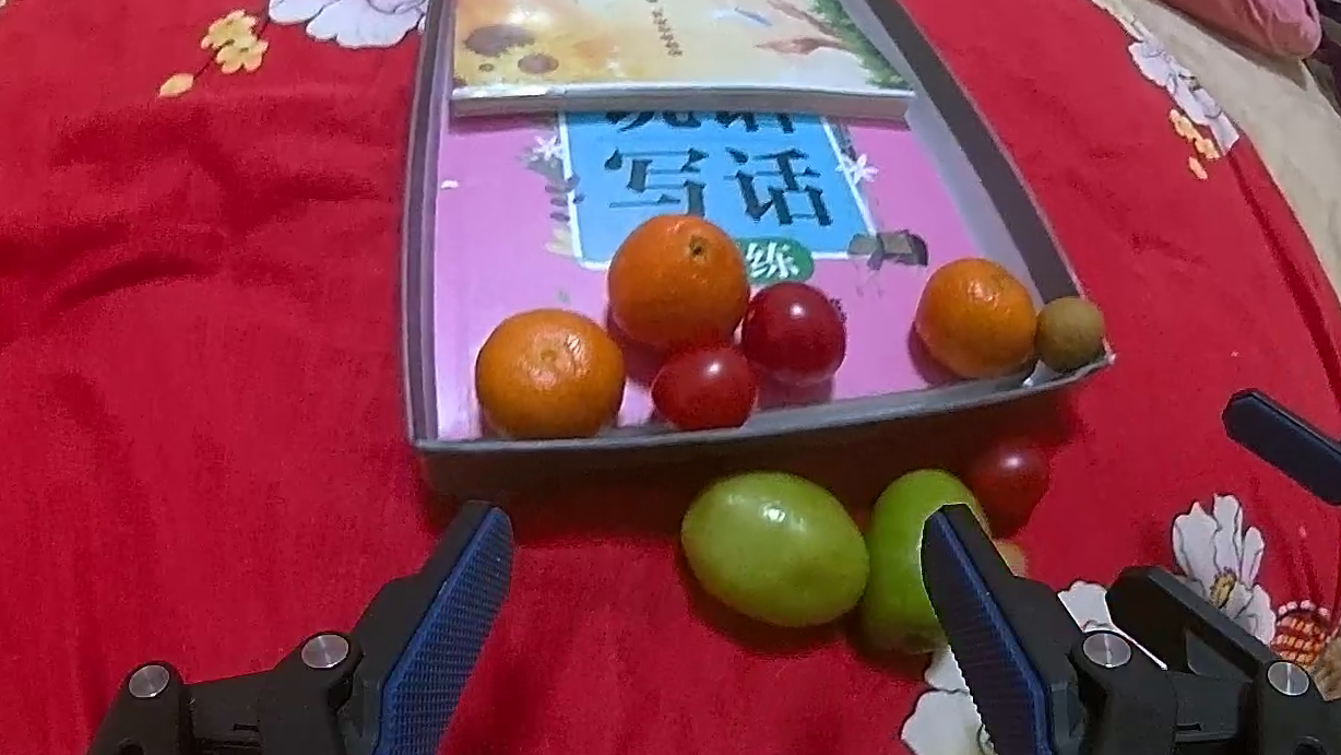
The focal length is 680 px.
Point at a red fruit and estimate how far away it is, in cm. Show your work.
Position in the image: (794, 333)
Endpoints: (742, 333), (845, 333)
Apparent span = 845 - 742 = 103 px
Actual span ~ 3.0 cm
Distance = focal length * actual span / apparent span = 680 * 3.0 / 103 = 19.8 cm
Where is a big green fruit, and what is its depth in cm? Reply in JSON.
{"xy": [770, 545], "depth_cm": 16.2}
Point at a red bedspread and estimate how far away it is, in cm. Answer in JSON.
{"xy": [625, 748], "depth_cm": 14.9}
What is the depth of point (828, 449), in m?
0.199
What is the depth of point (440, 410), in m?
0.175
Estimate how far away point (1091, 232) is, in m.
0.295
